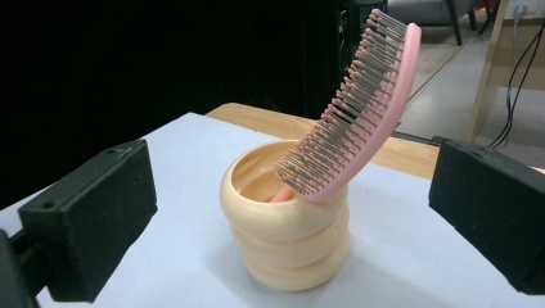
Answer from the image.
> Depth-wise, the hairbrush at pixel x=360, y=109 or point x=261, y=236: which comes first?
The hairbrush at pixel x=360, y=109, I think.
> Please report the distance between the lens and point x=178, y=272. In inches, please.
Depth: 10.9in.
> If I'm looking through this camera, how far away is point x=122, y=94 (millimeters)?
About 1092mm from the camera.
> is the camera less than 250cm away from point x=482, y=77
yes
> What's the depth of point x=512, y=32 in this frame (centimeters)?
Close to 105.8cm.
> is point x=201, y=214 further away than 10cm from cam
yes
